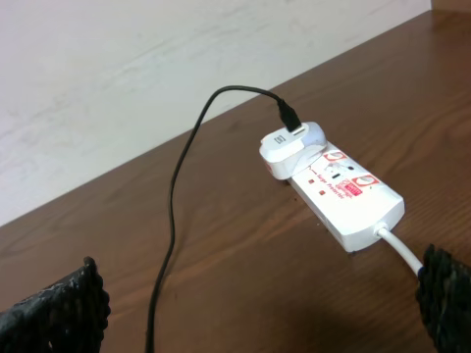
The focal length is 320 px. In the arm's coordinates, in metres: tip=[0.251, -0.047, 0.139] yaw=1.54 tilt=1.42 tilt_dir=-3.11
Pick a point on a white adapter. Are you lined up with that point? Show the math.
White adapter: at (286, 148)
Going straight down, the gripper lands: below the picture
Gap right in the picture ≈ 0.000 m
Gap up in the picture ≈ 0.223 m
Picture right, in the arm's axes = (cos(yaw), sin(yaw)) = (cos(1.54), sin(1.54)) = (0.031, 1.000)
Picture up, in the arm's axes = (-sin(yaw), cos(yaw)) = (-1.000, 0.031)
Move = gap right × picture right + gap up × picture up = 0.000 × (0.031, 1.000) + 0.223 × (-1.000, 0.031) = (-0.223, 0.007) m
Goal = tip + move = (0.251, -0.047) + (-0.223, 0.007) = (0.028, -0.040) m
Distance to move = √((-0.223)² + 0.007²) = 0.223 m
Lined up (within 0.02 m)? 0.223 ≥ 0.02, so no
